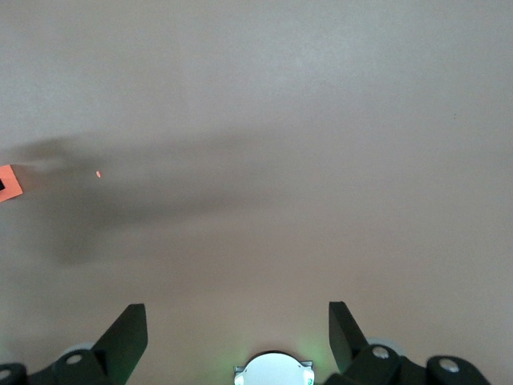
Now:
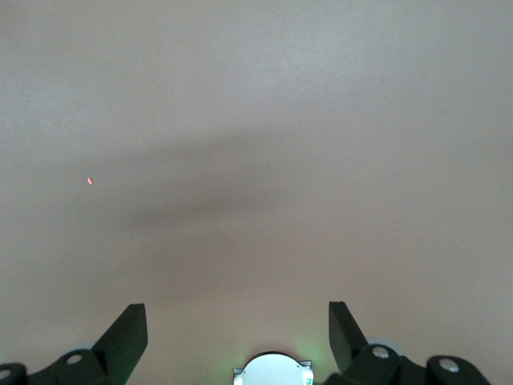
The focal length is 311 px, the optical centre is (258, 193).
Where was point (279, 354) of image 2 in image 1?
[280, 353]
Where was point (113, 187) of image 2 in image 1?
[121, 181]
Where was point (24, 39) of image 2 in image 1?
[38, 29]
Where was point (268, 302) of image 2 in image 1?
[272, 301]
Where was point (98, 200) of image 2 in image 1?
[105, 193]
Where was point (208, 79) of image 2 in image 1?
[222, 75]
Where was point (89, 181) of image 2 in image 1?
[97, 174]
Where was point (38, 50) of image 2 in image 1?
[51, 40]
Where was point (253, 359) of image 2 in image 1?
[255, 358]
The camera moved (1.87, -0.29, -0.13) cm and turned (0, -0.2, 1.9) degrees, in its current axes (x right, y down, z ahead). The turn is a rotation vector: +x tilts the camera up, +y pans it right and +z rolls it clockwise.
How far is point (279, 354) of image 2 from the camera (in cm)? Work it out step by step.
In image 1: (280, 353)
Lens distortion: small
Without the rotation = (280, 353) rotated by (0, 0.2, -1.9) degrees = (286, 352)
Disparity in x = 286 - 279 = 7 px, too small to triangulate
Depth by eye ~ 70.8 cm
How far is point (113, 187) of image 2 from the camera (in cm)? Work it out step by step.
In image 1: (121, 181)
Lens distortion: small
Without the rotation = (121, 181) rotated by (0, 0.2, -1.9) degrees = (122, 186)
Disparity in x = 122 - 113 = 9 px, too small to triangulate
Depth by eye ~ 59.1 cm
